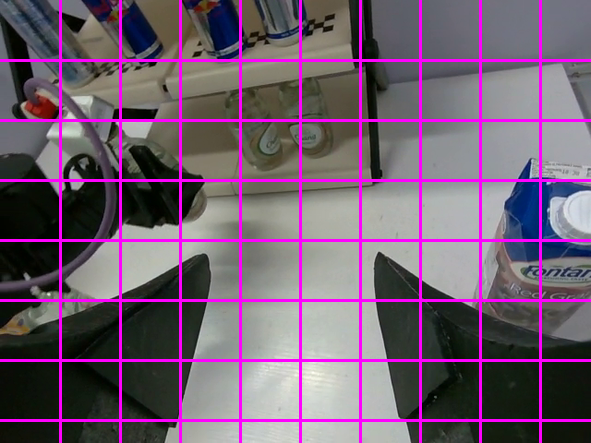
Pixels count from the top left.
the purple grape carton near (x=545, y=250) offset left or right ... 16.2 centimeters to the right.
